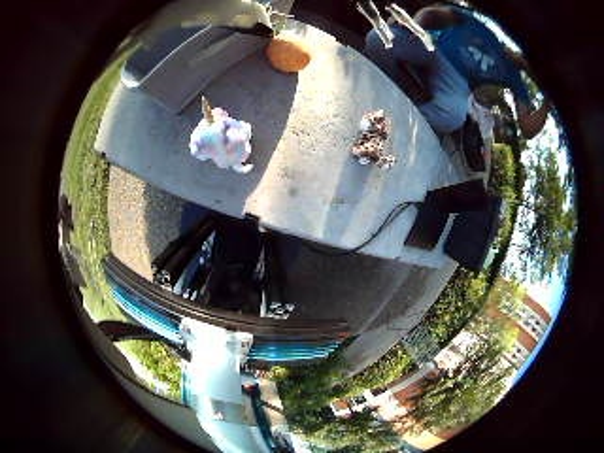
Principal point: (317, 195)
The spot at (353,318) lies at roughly 1417 millimeters from the camera.
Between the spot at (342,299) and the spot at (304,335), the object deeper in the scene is the spot at (342,299).
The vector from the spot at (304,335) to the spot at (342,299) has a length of 1225 millimeters.
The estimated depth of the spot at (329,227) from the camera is 397 millimeters.
